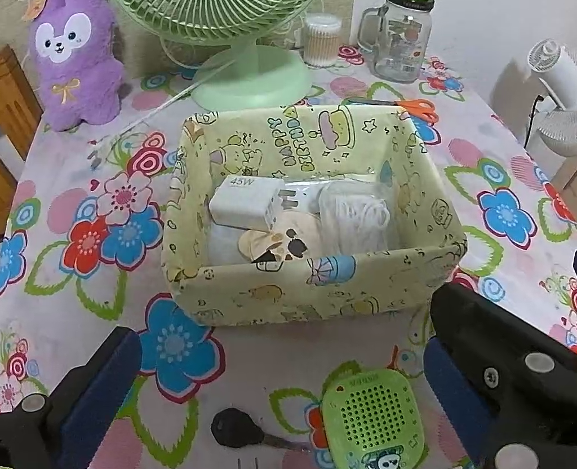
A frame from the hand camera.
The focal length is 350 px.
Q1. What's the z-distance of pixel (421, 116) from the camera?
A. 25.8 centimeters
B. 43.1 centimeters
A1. B

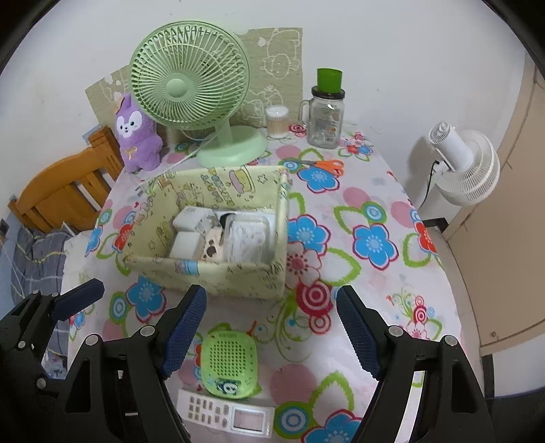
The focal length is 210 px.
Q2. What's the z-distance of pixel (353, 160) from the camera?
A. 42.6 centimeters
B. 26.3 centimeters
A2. A

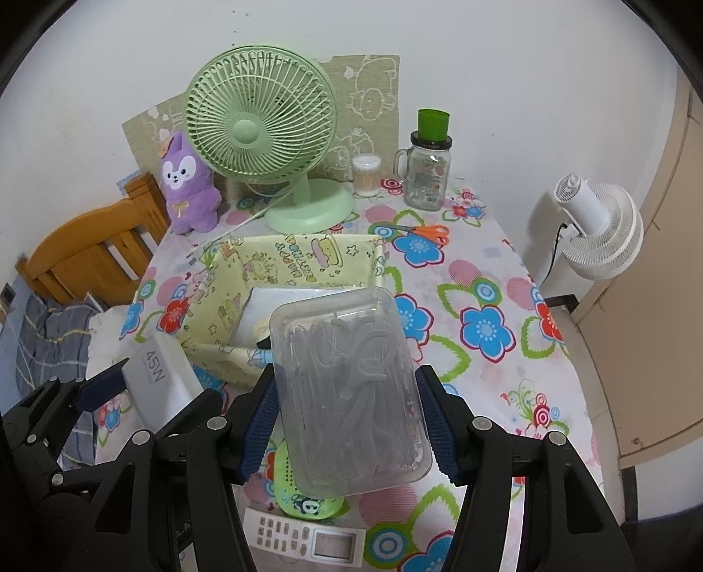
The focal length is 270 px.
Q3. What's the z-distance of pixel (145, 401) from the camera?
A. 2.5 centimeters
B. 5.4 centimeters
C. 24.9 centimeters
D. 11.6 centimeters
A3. D

